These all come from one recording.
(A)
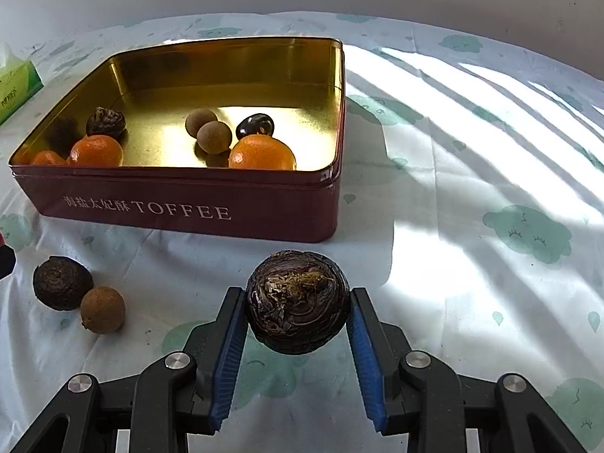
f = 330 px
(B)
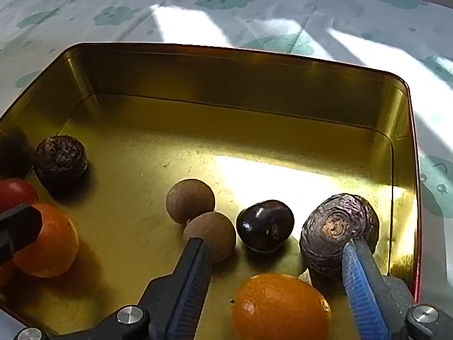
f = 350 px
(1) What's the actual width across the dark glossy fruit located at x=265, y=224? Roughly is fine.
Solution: Around 3 centimetres, I'd say.
